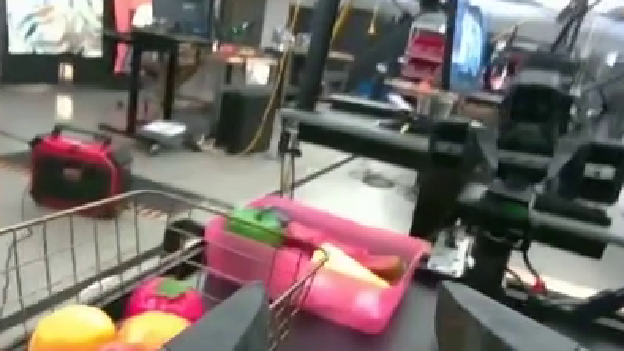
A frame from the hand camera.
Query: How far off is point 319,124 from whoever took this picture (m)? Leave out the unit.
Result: 1.178
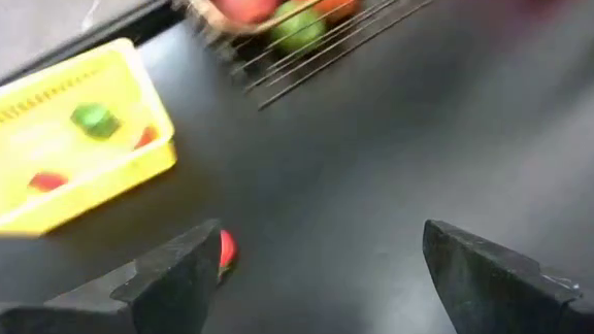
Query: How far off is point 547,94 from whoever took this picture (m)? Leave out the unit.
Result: 0.332
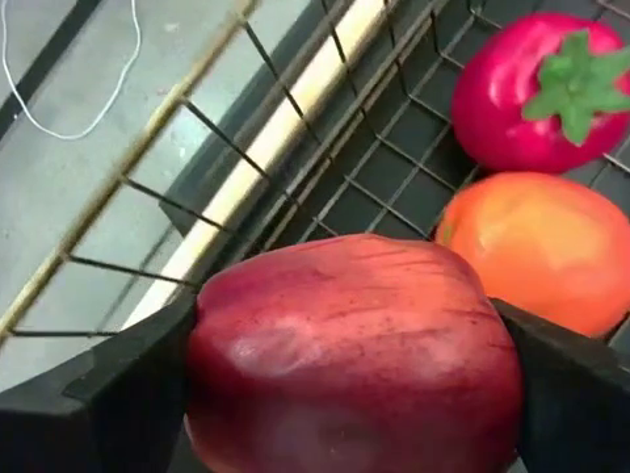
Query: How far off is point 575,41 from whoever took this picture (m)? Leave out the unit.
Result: 0.161
